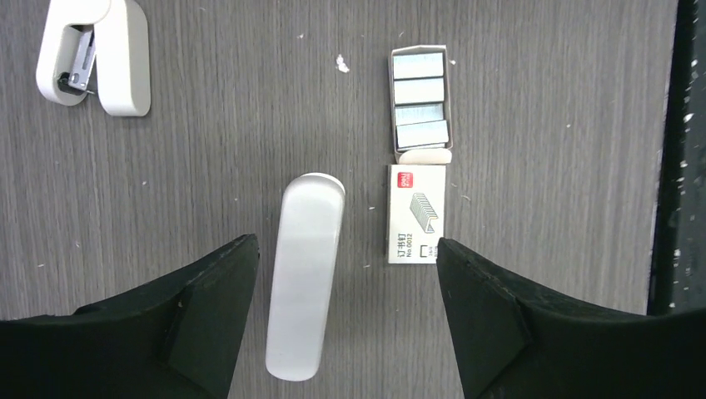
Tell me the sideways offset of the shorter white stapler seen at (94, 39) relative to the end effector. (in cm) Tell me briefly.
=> Approximately 12.5 cm left.
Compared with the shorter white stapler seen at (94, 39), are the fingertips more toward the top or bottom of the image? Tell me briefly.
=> The fingertips are nearer the bottom of the image than the shorter white stapler seen at (94, 39).
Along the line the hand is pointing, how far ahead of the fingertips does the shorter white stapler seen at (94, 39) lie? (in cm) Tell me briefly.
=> That'd be 9.3 cm.
